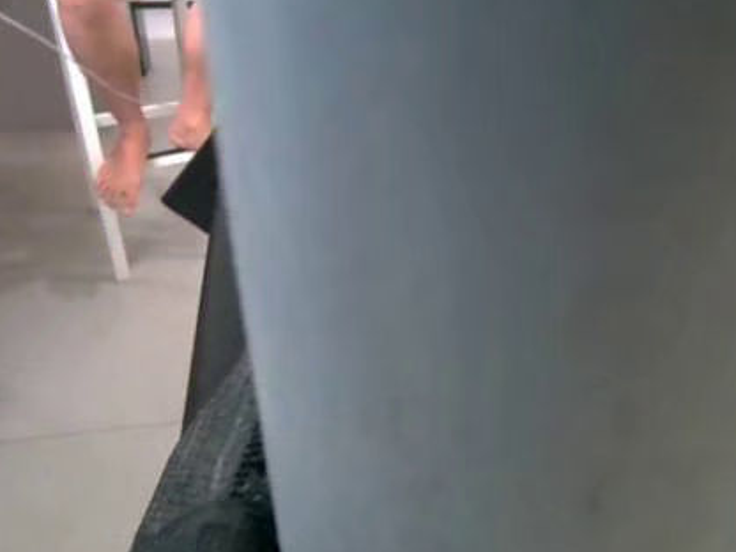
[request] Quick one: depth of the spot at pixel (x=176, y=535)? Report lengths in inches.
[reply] I'd say 2.5 inches.
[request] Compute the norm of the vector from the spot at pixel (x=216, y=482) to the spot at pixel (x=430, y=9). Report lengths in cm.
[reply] About 4.6 centimeters.
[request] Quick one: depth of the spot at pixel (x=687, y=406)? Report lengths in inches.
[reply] Estimated at 2.0 inches.
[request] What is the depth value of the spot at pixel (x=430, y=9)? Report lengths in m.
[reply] It's 0.043 meters away.
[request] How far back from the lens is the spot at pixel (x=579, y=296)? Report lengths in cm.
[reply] Around 4.9 centimeters.
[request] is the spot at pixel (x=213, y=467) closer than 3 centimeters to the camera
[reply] no
